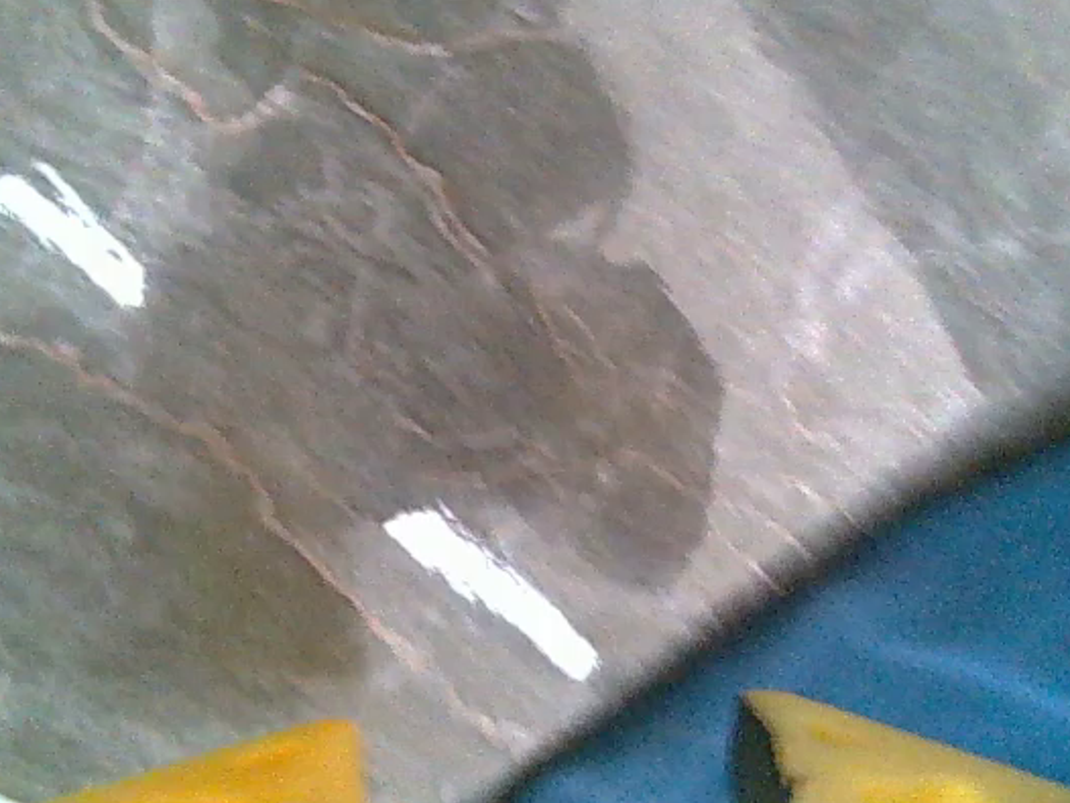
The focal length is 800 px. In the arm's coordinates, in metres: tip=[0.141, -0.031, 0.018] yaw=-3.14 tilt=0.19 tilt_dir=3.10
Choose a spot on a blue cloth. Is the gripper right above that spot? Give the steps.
Blue cloth: pixel (1012, 627)
Going straight down, the gripper lands at: (525, 663)
Error right in the image ~ 0.061 m
Error up in the image ~ 0.006 m
Image right, in the arm's axes = (cos(yaw), sin(yaw)) = (cos(-3.14), sin(-3.14)) = (-1.000, -0.002)
Image up, in the arm's axes = (-sin(yaw), cos(yaw)) = (0.002, -1.000)
Move = error right * image right + error up * image up = 0.061 * (-1.000, -0.002) + 0.006 * (0.002, -1.000) = (-0.061, -0.006) m
Target = tip + move = (0.141, -0.031) + (-0.061, -0.006) = (0.080, -0.037) m
Length of the move = sqrt((-0.061)**2 + (-0.006)**2) = 0.061 m
Lined up (within 0.02 m)? 0.061 >= 0.02, so no
